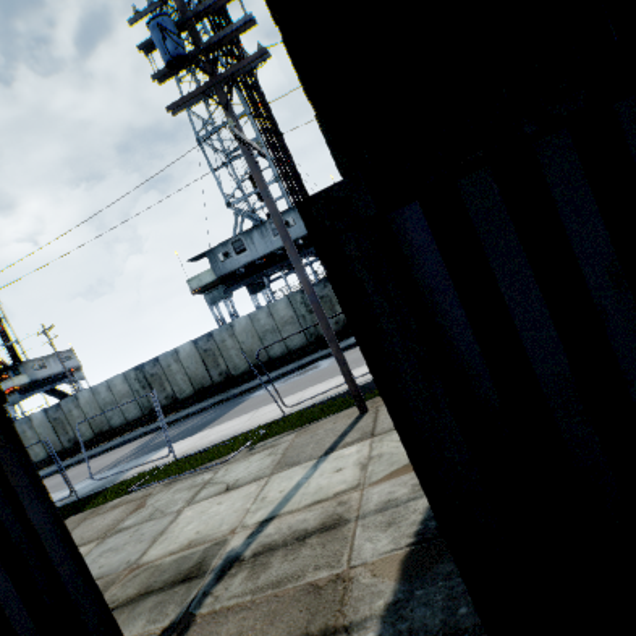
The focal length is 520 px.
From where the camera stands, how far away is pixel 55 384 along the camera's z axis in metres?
47.6

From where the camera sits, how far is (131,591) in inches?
270

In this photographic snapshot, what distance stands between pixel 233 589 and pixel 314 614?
1.50 m

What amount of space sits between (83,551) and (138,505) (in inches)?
70.9

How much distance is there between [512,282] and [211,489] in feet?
30.8

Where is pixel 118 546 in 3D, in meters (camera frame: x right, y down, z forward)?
(-3.68, 4.24, 9.17)

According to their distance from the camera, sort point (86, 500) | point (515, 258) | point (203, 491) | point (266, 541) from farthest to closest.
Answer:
point (86, 500) > point (203, 491) > point (266, 541) > point (515, 258)

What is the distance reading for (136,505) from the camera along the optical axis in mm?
11625

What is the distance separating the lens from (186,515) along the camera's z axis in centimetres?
922

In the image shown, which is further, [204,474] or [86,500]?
[86,500]

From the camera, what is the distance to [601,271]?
6.72 ft

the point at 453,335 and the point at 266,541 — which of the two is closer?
the point at 453,335

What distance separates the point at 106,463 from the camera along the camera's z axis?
2287 centimetres

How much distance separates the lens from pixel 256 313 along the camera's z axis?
93.0ft

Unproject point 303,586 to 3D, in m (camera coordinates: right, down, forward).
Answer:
(-0.15, 2.78, 5.12)

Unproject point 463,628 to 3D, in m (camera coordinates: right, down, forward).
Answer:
(1.06, 2.28, 3.63)

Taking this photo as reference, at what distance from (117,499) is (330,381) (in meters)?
7.25

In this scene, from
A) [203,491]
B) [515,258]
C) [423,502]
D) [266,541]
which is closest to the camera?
[515,258]

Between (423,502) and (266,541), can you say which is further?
(266,541)

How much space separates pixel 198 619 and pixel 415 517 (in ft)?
8.58

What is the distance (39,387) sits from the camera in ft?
150

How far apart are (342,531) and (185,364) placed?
24.7 metres

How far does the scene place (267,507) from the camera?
7.82 m
